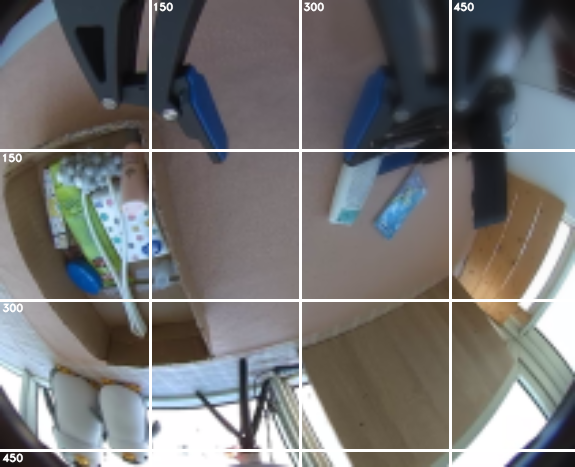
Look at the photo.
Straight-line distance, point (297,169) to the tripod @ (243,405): 40.0 cm.
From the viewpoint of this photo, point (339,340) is 40.7 cm away.
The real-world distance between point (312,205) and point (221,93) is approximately 15.2 cm.
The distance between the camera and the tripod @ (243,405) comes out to 28.6 cm.
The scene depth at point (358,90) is 20.5 cm.
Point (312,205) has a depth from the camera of 24.8 cm.
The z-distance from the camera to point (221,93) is 16.5 cm.
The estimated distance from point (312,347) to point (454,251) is 45.4 cm.
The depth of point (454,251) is 48.1 cm.
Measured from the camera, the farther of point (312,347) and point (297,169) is point (312,347).
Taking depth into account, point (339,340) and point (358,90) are 44.8 cm apart.
